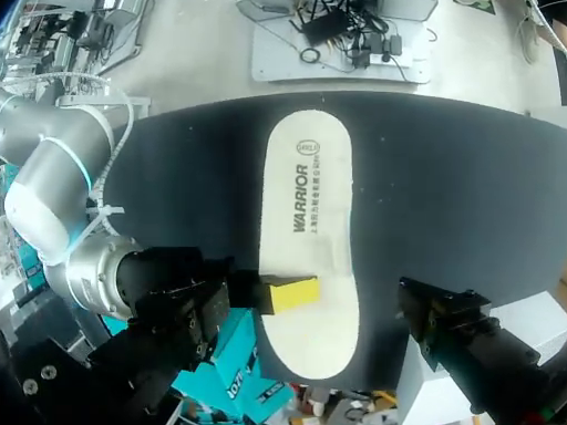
In terms of distance from the camera, by what margin does point [309, 70] exceed point [307, 286]? In inches, please.
26.6 inches
In terms of distance from the camera, by what margin does point [189, 118] exceed point [311, 155]? In inches, please.
7.5 inches
In terms of distance from the camera, by what margin does point [377, 16] exceed point [430, 121]? In inches, please.
15.8 inches
the camera and the insole at pixel [305, 226] more than 3 inches apart?
Yes
